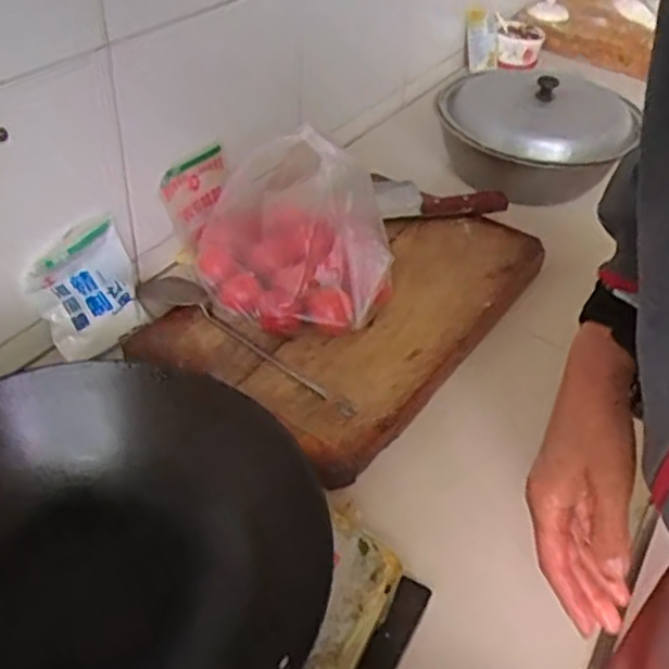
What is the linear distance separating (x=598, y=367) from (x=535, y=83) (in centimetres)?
79.2

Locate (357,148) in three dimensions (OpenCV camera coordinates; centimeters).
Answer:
(3.9, -31.0, 121.2)

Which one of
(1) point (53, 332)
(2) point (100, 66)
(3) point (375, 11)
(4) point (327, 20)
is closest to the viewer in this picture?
(2) point (100, 66)

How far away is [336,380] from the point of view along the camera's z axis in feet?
2.433

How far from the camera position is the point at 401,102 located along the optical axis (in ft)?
4.246

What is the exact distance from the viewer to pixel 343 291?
0.766 meters

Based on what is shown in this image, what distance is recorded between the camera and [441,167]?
57.52 inches

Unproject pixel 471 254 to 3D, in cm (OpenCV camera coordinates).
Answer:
(17.6, -10.2, 93.4)

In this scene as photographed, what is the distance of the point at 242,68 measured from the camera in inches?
34.83

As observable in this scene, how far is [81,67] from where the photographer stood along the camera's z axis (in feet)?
2.098

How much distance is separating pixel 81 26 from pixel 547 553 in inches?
20.77

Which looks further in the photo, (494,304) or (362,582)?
(494,304)

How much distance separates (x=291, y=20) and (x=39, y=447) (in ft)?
2.034

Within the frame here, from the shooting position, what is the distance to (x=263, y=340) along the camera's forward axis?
2.508 ft

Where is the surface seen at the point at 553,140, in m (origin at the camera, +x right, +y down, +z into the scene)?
(0.321, -0.284, 1.063)

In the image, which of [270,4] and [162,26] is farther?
[270,4]

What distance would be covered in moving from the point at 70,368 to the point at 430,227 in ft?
1.823

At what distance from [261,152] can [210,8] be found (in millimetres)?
150

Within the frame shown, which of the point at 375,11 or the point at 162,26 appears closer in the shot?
the point at 162,26

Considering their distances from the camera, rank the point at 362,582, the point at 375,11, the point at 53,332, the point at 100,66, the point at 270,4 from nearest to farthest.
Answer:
the point at 362,582
the point at 100,66
the point at 53,332
the point at 270,4
the point at 375,11

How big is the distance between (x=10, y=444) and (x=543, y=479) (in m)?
0.372

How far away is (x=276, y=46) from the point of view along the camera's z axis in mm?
917

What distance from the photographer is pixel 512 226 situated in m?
0.994
